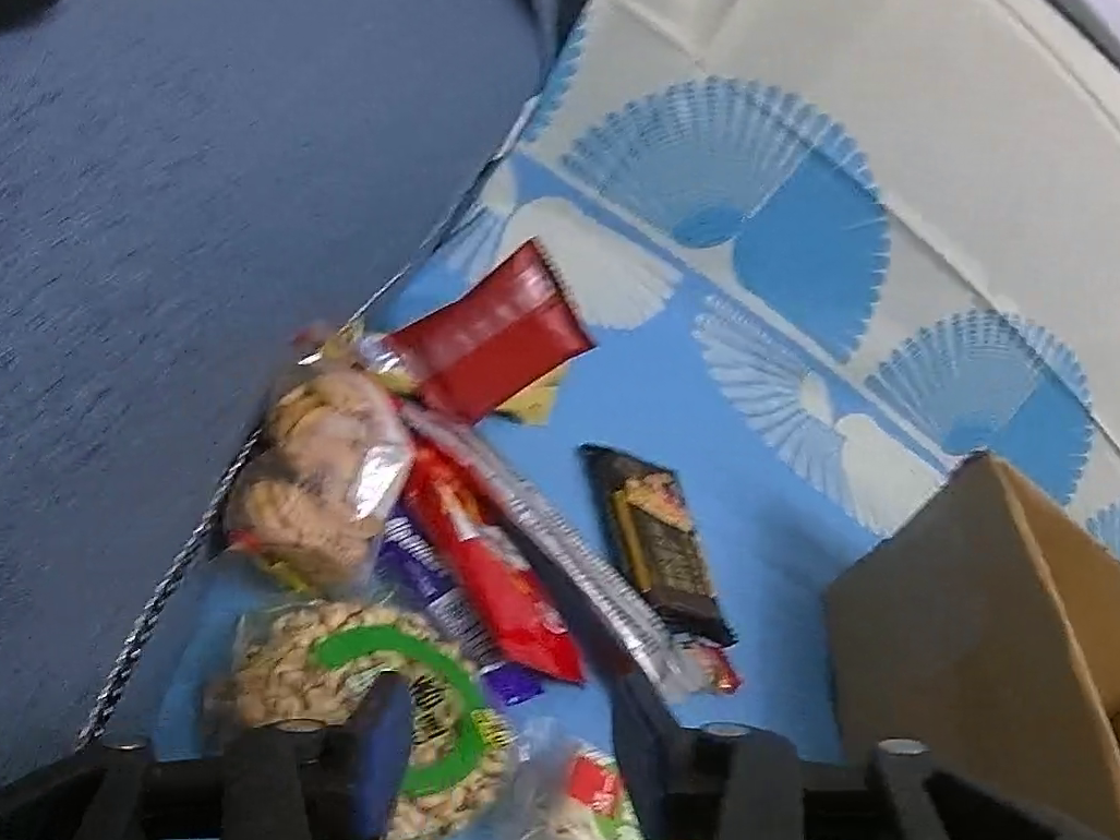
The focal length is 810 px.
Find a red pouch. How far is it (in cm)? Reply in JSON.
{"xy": [493, 336], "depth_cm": 36.0}
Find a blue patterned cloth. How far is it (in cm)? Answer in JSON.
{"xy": [756, 378], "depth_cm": 60.9}
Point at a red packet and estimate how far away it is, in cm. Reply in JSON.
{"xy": [493, 575], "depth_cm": 28.0}
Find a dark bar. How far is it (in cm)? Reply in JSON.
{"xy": [658, 542], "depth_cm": 37.0}
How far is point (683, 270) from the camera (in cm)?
61.4
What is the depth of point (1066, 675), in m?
0.251
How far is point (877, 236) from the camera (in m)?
0.586
